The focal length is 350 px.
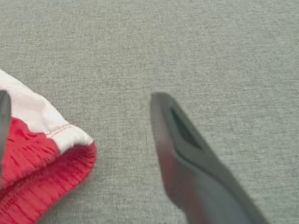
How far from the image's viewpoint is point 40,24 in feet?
0.914

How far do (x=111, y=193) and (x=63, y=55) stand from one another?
11.5 cm

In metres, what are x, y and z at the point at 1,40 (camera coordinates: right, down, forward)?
(-0.117, -0.057, 0.262)

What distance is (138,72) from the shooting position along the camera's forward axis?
238mm

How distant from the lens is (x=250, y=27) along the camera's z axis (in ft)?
0.910

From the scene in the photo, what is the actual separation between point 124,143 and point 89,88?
4.8 centimetres

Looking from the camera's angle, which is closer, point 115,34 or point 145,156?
point 145,156

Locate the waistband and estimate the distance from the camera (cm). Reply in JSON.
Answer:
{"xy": [32, 188], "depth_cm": 16.0}

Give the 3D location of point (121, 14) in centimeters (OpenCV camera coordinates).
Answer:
(-2.2, -8.1, 29.1)

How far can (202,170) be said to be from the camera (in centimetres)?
8.4

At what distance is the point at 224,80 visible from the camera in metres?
0.236

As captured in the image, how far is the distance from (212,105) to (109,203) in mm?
85

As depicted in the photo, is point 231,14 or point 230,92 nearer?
point 230,92

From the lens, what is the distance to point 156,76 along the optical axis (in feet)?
0.773

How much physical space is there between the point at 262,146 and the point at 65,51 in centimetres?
14.1

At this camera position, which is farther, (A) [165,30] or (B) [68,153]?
(A) [165,30]

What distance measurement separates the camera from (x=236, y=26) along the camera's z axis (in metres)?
0.279

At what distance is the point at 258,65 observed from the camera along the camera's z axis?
247mm
